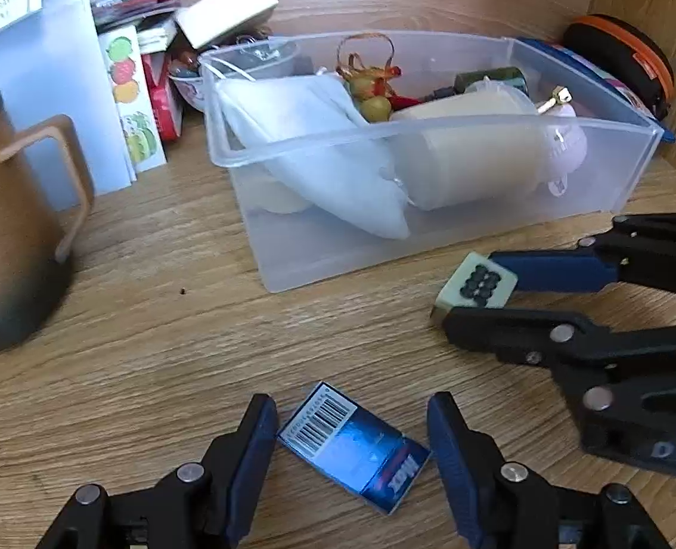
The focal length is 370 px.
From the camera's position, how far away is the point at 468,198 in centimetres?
15.6

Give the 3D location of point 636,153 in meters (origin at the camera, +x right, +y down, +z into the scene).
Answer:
(0.186, -0.083, 0.165)

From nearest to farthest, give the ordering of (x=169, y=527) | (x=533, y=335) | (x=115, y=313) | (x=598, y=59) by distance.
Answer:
(x=169, y=527) < (x=533, y=335) < (x=115, y=313) < (x=598, y=59)

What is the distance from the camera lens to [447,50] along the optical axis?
245mm

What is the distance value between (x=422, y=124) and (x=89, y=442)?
0.576 ft

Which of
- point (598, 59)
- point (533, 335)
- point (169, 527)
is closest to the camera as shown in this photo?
point (169, 527)

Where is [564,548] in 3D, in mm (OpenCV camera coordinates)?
(81, 95, 83)

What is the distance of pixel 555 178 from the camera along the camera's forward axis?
0.539 feet

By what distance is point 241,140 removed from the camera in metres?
0.148

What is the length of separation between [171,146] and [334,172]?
7.99 inches

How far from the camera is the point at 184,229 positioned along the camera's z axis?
0.192 metres

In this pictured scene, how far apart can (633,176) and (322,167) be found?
0.220m

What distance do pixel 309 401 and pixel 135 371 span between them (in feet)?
0.258

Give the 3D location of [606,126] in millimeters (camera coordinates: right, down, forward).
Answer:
(134, -80, 138)

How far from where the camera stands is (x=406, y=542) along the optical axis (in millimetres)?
93

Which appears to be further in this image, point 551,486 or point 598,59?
point 598,59

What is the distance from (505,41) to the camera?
248 millimetres

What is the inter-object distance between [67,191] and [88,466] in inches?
7.80

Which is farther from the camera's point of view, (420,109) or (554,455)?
(420,109)

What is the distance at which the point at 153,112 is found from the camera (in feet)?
0.709

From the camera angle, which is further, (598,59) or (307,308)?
(598,59)

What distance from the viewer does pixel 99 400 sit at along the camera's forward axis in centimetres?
12.5

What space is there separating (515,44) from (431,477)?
33.0 centimetres
